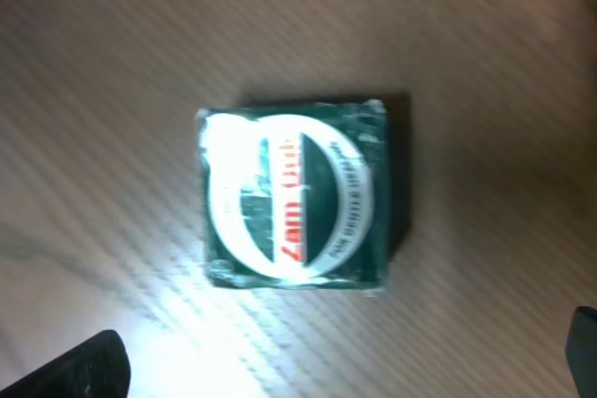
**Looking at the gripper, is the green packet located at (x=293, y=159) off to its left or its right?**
Left.

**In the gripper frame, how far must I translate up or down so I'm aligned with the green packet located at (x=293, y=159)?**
2.5 centimetres up.

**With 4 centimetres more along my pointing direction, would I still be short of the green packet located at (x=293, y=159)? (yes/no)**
Yes.

